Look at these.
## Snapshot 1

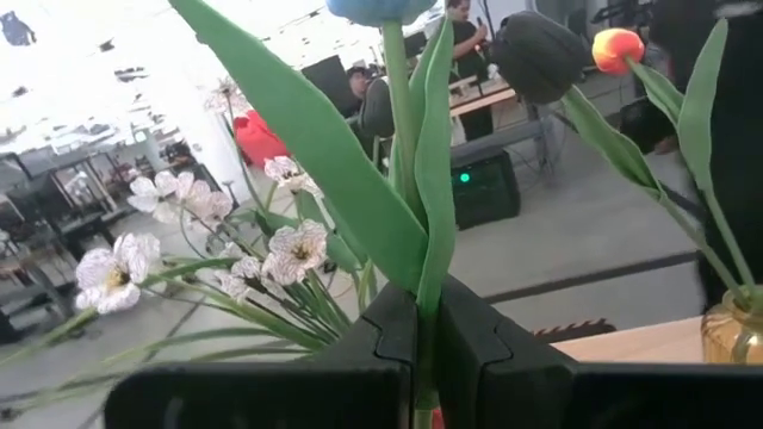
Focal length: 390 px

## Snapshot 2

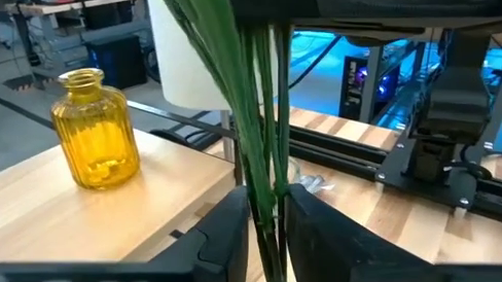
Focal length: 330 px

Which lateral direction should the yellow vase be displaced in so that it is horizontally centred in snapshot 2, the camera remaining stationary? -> right
